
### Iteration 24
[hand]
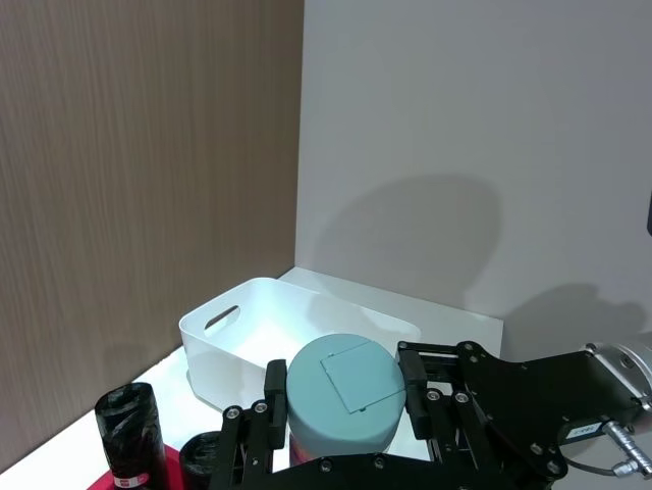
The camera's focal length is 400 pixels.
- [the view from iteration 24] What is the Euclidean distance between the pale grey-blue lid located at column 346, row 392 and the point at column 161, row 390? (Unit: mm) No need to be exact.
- I get 510 millimeters.
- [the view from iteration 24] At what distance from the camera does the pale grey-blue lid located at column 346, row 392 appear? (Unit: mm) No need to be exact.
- It's roughly 163 millimeters from the lens.

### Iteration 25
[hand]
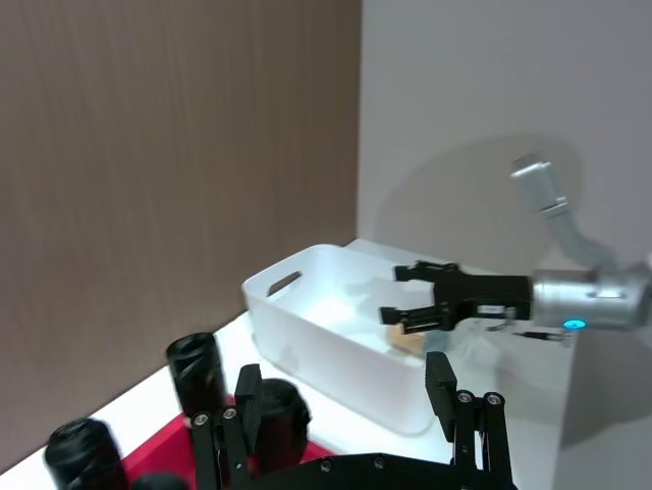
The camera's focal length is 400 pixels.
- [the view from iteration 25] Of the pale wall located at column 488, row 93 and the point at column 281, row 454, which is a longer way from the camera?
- The pale wall located at column 488, row 93 is further.
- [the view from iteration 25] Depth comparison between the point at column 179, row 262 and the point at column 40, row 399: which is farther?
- The point at column 179, row 262, it's more distant.
